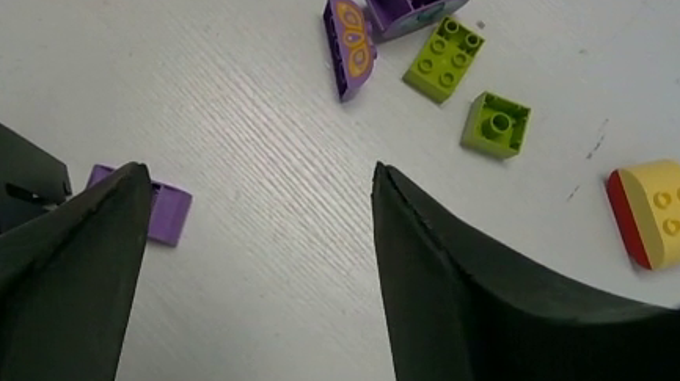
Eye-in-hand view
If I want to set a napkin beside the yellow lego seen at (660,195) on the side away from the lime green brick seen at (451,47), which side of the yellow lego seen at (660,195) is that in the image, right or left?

Right.

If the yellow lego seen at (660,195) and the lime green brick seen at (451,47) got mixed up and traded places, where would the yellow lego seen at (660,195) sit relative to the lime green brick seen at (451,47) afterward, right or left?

Left.

